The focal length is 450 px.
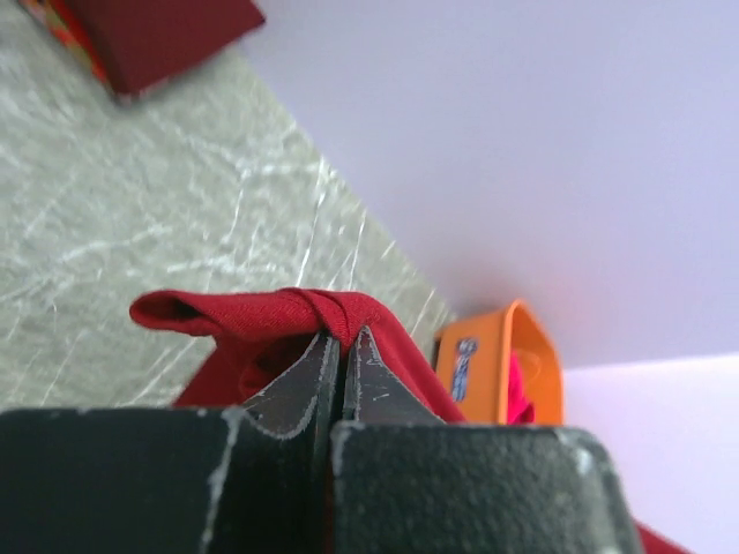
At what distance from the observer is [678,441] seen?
82.4cm

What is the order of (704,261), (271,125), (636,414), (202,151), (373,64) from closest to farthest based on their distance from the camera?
1. (202,151)
2. (373,64)
3. (271,125)
4. (704,261)
5. (636,414)

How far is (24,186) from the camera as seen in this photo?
0.40m

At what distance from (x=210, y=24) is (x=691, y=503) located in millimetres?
1017

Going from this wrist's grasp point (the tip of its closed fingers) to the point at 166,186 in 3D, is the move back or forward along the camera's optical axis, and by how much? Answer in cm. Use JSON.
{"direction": "forward", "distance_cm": 35.8}

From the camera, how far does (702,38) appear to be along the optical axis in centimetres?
49.3

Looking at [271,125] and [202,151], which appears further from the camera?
[271,125]

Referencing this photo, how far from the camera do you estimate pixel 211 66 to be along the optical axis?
59.4cm

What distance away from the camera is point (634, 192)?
2.144 feet

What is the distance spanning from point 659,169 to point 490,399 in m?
0.41

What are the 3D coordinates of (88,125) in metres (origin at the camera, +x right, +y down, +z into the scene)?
(-0.283, -0.157, 0.452)

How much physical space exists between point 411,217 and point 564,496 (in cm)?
79.0

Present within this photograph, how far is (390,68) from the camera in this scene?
2.005 ft

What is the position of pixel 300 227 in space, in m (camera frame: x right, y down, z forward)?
(-0.098, -0.076, 0.665)

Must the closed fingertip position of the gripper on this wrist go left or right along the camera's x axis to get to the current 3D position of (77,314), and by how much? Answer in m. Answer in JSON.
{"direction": "left", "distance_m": 0.259}

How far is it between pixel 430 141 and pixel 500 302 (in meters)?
0.39

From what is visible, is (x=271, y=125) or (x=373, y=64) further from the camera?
(x=271, y=125)

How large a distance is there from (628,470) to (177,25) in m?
1.01

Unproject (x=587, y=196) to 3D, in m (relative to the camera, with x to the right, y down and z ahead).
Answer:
(0.333, -0.126, 0.681)

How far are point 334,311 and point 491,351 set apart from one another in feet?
2.22

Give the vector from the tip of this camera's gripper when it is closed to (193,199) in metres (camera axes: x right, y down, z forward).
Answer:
(-0.200, -0.113, 0.382)

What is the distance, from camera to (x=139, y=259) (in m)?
0.47

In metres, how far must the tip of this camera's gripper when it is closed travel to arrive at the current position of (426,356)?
0.73

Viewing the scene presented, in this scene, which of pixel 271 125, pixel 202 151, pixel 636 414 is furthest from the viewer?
pixel 636 414

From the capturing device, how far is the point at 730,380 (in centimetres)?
83.4

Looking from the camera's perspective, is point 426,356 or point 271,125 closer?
point 271,125

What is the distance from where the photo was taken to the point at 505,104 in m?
0.61
